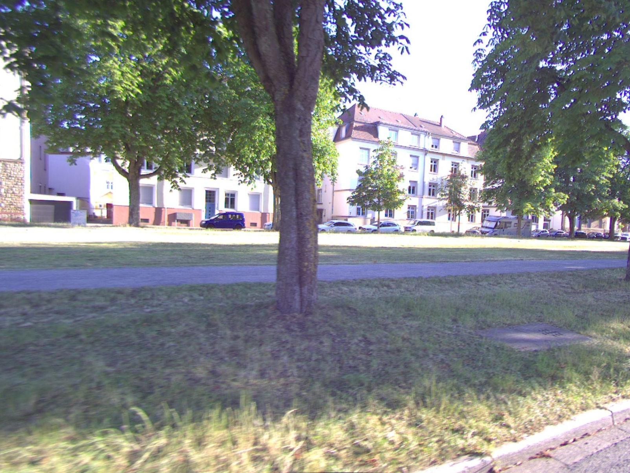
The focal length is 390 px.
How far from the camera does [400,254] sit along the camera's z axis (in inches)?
539

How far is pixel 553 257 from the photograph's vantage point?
1372cm

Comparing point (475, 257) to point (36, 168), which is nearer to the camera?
point (475, 257)

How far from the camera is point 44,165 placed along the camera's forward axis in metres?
44.0

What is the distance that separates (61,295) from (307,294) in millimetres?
3345

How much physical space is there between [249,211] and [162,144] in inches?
776

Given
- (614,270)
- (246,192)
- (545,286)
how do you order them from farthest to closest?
1. (246,192)
2. (614,270)
3. (545,286)

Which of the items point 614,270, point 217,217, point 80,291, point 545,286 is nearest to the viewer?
point 80,291

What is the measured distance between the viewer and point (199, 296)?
5794 millimetres

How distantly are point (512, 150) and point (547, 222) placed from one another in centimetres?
6947

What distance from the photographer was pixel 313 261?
17.3 feet

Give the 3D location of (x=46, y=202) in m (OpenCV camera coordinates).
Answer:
(-23.92, -2.91, 36.59)

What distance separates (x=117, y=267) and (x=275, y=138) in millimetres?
4720

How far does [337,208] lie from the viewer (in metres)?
51.3

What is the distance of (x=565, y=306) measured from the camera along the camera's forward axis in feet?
20.4

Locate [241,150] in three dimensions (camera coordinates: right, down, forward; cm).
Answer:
(-447, -509, 2428)

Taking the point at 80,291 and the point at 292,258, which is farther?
the point at 80,291

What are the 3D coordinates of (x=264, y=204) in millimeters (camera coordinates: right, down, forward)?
(-5664, -3436, 44448)

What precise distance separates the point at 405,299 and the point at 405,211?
48.4 meters

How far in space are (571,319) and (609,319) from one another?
0.68 metres

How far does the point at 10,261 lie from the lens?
882 cm

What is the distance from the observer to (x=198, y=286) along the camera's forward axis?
629cm

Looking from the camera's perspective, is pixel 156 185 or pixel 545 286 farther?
pixel 156 185
